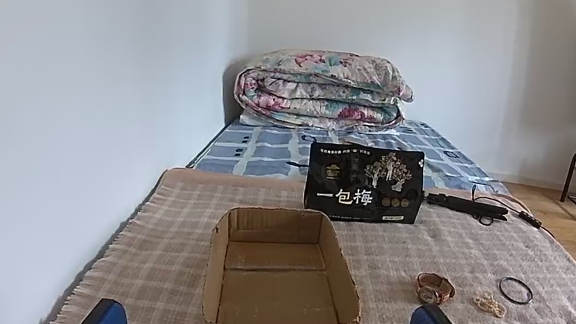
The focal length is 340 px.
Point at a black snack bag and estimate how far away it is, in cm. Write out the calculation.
Location: (360, 183)
Opposite edges: (362, 220), (367, 146)
Apparent size = sqrt((367 - 362)^2 + (220 - 146)^2) = 74 px
True size: about 14.5 cm
Distance from the camera = focal length * true size / apparent size = 340 * 14.5 / 74 = 66.6 cm
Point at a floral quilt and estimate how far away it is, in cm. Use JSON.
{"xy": [314, 88], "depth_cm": 132.9}
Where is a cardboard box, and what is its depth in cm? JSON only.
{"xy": [280, 293], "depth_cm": 46.2}
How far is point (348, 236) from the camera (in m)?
0.610
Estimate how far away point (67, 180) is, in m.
0.443
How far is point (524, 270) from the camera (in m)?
0.499
